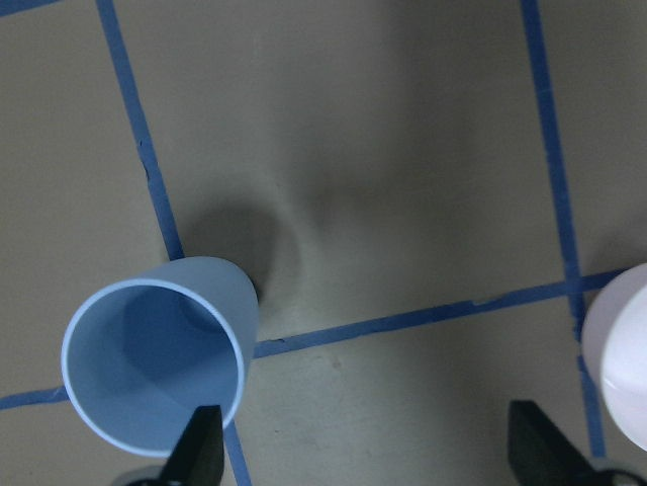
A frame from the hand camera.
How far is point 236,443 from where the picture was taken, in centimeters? 31.1 cm
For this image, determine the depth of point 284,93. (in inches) 10.7 in
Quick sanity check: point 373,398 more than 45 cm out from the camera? No
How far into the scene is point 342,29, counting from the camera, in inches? 10.4 in
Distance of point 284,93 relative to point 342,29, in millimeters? 48 mm
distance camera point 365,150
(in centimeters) 27.6 cm
